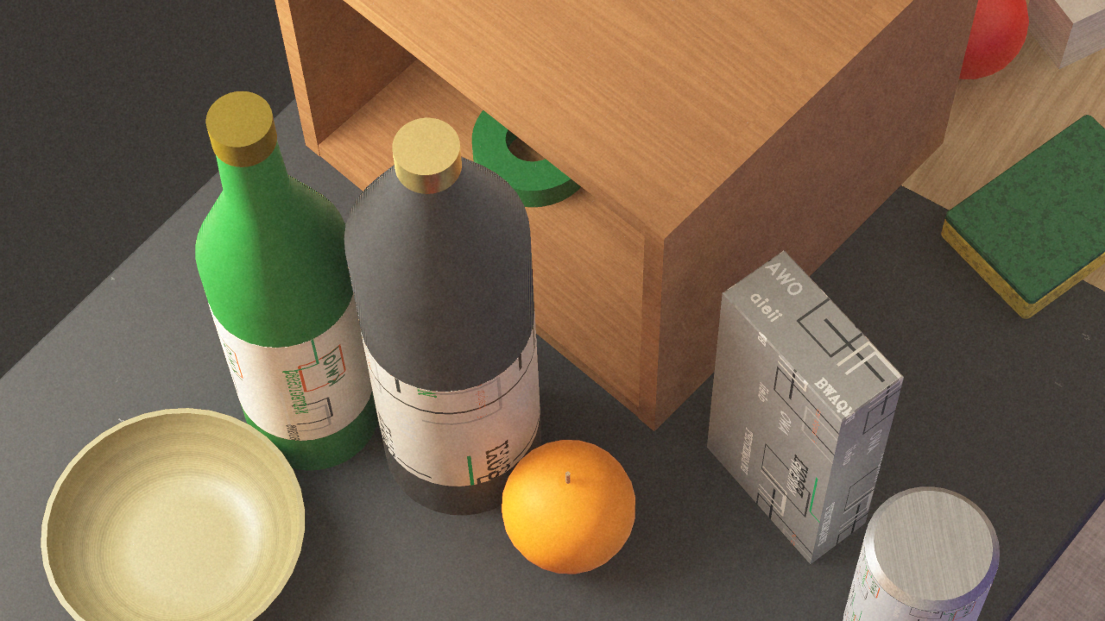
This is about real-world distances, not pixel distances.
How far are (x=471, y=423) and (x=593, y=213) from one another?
0.220m

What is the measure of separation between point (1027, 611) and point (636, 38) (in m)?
1.127

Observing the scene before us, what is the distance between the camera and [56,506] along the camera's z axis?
4.022ft

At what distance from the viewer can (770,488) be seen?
3.992ft

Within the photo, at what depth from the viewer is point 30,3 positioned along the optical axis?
1.472 metres

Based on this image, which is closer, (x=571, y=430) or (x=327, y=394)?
(x=327, y=394)

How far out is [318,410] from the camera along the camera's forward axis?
1203 mm

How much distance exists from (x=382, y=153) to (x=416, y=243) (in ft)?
1.092

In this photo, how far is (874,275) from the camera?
131.9cm

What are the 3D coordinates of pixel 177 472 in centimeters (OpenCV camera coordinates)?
(-20.9, 9.0, 125.9)

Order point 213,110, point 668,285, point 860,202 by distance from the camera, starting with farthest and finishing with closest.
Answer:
point 860,202, point 668,285, point 213,110

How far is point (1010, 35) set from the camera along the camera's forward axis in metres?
1.337

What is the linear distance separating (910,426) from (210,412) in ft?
1.283

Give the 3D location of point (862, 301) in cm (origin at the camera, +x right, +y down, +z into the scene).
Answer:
(18.0, -0.5, 131.1)

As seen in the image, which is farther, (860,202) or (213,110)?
(860,202)

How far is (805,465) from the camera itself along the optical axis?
115.0 cm

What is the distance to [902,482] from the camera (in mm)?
1256
